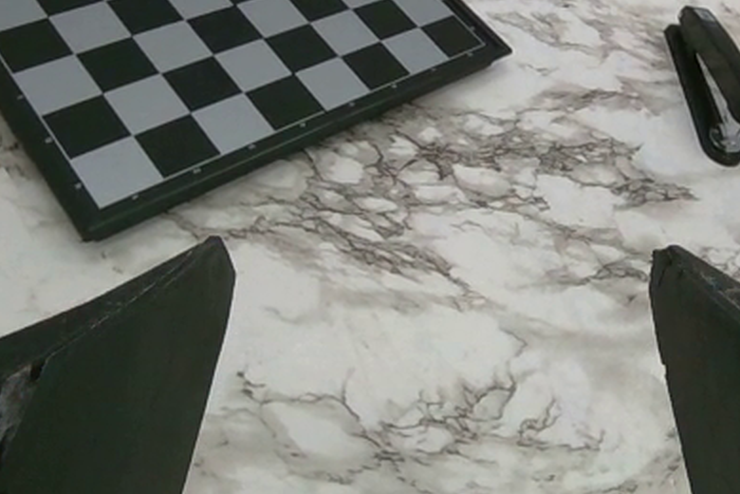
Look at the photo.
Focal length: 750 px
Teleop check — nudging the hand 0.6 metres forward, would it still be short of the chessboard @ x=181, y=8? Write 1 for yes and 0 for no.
0
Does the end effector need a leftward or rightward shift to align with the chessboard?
Left
